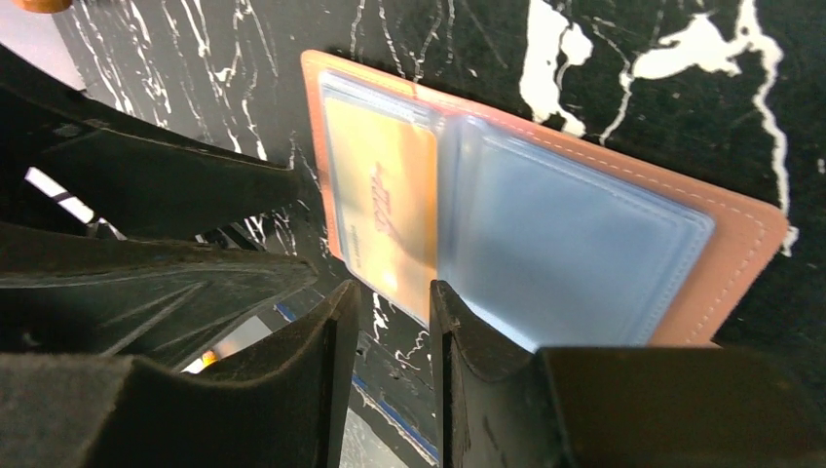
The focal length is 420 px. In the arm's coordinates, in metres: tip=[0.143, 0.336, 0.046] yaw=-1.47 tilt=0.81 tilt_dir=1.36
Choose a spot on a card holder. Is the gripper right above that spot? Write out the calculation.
Card holder: at (632, 297)
Spot straight below the gripper: (430, 261)
Offset right in the picture ≈ 0.068 m
Offset up in the picture ≈ 0.026 m (as if seen from straight overhead; perspective puts the point's pixel below the landing spot)
Picture right, in the arm's axes = (cos(yaw), sin(yaw)) = (cos(-1.47), sin(-1.47)) = (0.101, -0.995)
Picture up, in the arm's axes = (-sin(yaw), cos(yaw)) = (0.995, 0.101)
Move = offset right × picture right + offset up × picture up = 0.068 × (0.101, -0.995) + 0.026 × (0.995, 0.101) = (0.033, -0.065) m
New position = tip + move = (0.143, 0.336) + (0.033, -0.065) = (0.176, 0.271) m
Distance to move = √(0.033² + (-0.065)²) = 0.073 m
Lined up (within 0.02 m)? 0.073 ≥ 0.02, so no
